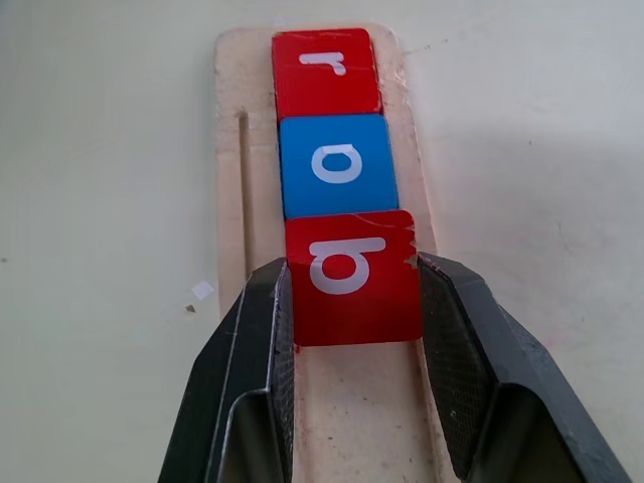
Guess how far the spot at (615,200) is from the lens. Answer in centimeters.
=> 11.0cm.
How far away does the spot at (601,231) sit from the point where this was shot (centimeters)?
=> 10.7cm.
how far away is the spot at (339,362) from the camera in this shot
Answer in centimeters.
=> 9.7cm.
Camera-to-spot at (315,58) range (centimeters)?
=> 11.6cm.
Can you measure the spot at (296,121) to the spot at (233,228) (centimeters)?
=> 3.5cm.
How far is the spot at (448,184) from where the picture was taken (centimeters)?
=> 11.1cm.
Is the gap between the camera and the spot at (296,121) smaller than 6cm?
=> No.
